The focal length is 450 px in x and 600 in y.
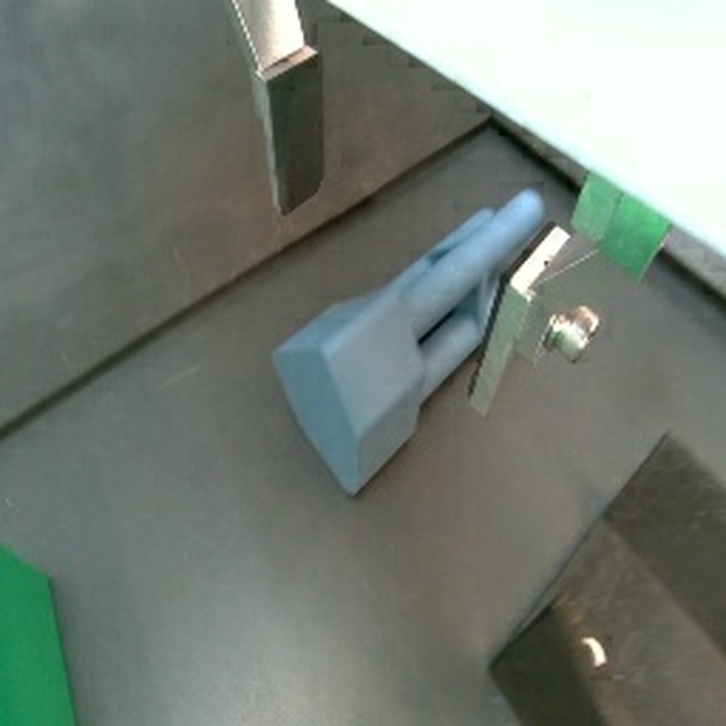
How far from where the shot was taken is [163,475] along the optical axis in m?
0.222

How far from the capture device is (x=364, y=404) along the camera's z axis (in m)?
0.181

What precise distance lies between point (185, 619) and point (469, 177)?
0.283m

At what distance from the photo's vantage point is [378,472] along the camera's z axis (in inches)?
8.77

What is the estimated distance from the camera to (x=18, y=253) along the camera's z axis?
0.734 feet

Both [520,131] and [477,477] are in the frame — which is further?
[520,131]

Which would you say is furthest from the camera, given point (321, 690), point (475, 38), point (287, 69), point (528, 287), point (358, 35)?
point (358, 35)

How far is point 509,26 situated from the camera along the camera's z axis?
69 millimetres

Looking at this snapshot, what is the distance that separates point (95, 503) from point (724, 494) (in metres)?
0.279

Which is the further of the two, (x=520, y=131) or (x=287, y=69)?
(x=520, y=131)

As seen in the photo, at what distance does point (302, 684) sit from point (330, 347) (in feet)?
0.341

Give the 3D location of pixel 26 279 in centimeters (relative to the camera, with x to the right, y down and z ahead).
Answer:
(-16.8, -3.3, 22.6)

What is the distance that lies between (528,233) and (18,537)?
0.920 ft

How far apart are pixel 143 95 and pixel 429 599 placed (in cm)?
24.6

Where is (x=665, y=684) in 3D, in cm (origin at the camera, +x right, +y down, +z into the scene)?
(12.2, 9.4, 17.4)

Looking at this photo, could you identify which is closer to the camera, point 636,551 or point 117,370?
point 636,551

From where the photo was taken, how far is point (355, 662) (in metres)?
0.184

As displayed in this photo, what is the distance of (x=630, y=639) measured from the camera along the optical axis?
18.1cm

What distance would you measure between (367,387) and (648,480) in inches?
5.06

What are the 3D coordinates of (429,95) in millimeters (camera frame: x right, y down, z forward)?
(55, -150, 325)

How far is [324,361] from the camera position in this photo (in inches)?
6.85

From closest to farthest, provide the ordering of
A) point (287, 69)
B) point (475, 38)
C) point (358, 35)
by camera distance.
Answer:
1. point (475, 38)
2. point (287, 69)
3. point (358, 35)

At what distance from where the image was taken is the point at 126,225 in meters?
0.244
